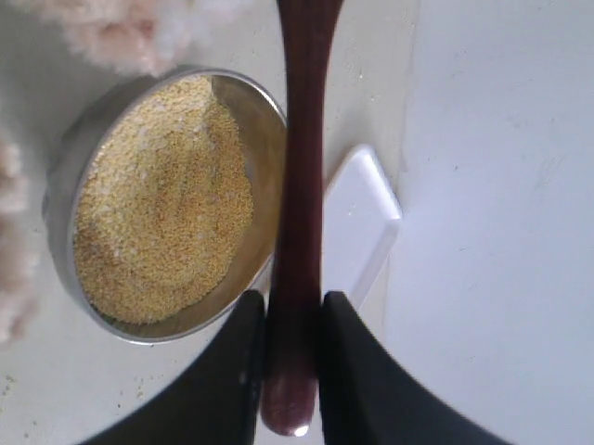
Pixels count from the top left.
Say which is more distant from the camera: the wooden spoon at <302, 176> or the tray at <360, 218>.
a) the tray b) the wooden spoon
a
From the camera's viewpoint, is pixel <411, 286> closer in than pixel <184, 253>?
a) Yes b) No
b
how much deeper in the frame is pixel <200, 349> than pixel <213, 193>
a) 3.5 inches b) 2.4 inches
a
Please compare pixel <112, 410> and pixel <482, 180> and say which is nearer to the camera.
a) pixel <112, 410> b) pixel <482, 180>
a
